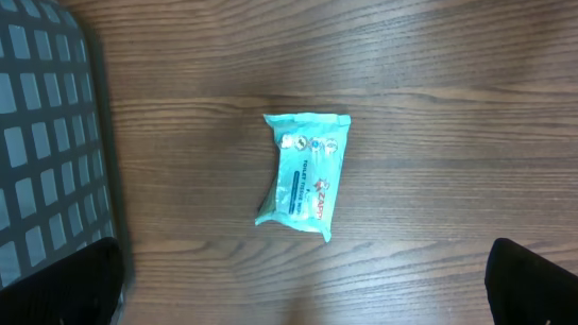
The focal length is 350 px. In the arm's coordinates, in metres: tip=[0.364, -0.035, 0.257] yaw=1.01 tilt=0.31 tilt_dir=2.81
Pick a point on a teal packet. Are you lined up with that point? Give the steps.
Teal packet: pixel (310, 134)
Going straight down, the gripper lands at: (317, 130)
Gap right in the image ≈ -0.007 m
Gap up in the image ≈ -0.004 m
Image right, in the arm's axes = (cos(yaw), sin(yaw)) = (cos(1.01), sin(1.01)) = (0.532, 0.847)
Image up, in the arm's axes = (-sin(yaw), cos(yaw)) = (-0.847, 0.532)
Move = gap right × image right + gap up × image up = -0.007 × (0.532, 0.847) + (-0.004) × (-0.847, 0.532) = (0.000, -0.008) m
Target = tip + move = (0.364, -0.035) + (0.000, -0.008) = (0.364, -0.043) m
Length of the move = √(0.000² + (-0.008)²) = 0.008 m
Lined up (within 0.02 m)? 0.008 < 0.02, so yes
